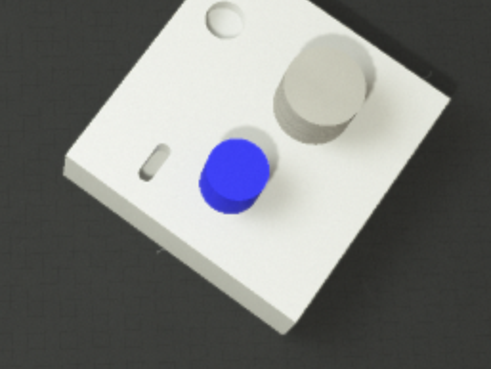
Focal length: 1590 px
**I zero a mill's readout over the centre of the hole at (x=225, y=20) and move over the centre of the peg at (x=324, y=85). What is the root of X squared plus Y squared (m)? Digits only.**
0.07

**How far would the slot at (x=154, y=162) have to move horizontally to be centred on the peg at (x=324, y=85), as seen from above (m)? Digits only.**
0.09

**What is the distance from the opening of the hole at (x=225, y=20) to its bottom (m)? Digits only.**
0.01

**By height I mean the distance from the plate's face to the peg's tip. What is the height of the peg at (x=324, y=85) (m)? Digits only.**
0.04

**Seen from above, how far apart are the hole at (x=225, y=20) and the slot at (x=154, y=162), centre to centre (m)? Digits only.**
0.09

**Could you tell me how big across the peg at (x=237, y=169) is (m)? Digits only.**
0.03

